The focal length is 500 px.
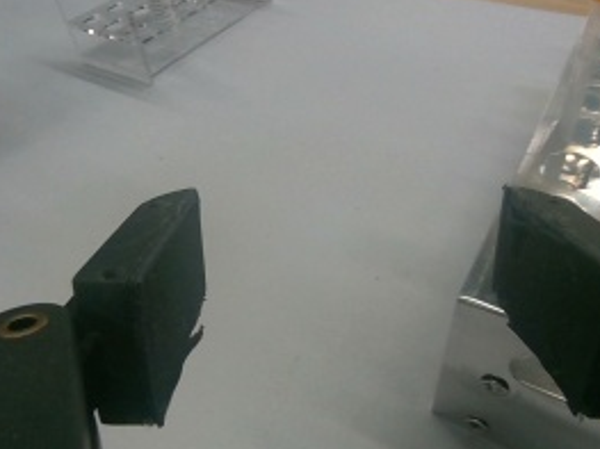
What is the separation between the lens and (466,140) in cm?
29.0

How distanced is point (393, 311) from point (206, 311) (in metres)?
0.08

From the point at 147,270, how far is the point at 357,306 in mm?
154

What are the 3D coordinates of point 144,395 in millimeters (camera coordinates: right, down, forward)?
(-23, 26, 75)

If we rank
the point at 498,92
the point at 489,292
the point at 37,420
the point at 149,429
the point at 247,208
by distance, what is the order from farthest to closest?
the point at 498,92, the point at 247,208, the point at 149,429, the point at 489,292, the point at 37,420

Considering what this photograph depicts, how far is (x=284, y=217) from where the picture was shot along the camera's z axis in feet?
0.85

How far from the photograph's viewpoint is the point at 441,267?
0.23 metres

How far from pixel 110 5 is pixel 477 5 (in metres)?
0.29

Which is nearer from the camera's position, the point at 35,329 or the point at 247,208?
the point at 35,329

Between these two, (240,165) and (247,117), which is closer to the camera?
(240,165)

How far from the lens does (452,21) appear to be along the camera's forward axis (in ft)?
1.29

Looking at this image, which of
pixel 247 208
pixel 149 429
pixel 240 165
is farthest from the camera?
pixel 240 165

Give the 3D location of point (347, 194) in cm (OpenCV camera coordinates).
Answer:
(2.6, -1.6, 26.7)

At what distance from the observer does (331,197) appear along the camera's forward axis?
267mm

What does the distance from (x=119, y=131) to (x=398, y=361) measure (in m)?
0.23

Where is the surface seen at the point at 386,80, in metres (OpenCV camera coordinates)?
(0.060, -0.099, 0.342)

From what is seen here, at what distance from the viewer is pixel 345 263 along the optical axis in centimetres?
23.5

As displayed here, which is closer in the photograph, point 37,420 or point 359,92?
point 37,420

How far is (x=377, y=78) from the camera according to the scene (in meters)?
0.35

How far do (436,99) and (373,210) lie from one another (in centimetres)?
11.2

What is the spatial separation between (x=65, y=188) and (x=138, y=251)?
0.794ft

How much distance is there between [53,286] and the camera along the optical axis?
0.24 metres

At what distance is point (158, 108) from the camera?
0.34 metres
